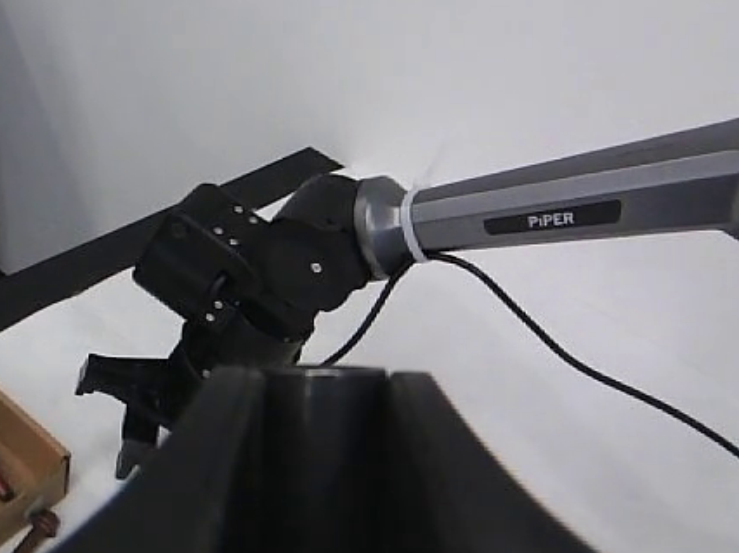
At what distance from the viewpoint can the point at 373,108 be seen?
0.95 m

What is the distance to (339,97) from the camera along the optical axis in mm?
975

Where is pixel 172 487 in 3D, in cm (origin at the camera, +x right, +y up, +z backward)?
(-1.9, -2.1, -8.5)

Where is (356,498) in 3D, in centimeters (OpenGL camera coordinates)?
(-0.2, -2.7, -10.9)

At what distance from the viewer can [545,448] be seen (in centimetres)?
72.1

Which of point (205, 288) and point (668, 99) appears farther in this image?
point (668, 99)

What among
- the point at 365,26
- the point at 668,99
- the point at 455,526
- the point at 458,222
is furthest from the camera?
the point at 365,26

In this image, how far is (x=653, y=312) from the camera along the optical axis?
2.765ft

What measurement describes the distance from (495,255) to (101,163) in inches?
28.70

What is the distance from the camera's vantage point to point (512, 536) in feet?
0.26

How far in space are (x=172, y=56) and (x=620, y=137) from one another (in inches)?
24.66

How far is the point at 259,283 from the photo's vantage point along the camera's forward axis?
477mm

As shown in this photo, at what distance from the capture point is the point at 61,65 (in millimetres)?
1309

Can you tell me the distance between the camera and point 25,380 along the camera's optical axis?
2.193 feet

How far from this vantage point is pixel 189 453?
92 millimetres

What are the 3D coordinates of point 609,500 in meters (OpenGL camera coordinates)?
(0.183, -0.170, -0.693)

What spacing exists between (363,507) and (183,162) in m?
1.15

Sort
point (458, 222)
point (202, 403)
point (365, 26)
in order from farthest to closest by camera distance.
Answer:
point (365, 26), point (458, 222), point (202, 403)

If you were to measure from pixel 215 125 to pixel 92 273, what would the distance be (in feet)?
1.35

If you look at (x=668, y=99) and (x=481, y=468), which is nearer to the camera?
(x=481, y=468)

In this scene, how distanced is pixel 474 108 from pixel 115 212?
0.74m

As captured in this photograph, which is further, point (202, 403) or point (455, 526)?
point (202, 403)

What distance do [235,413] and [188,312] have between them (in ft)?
1.32
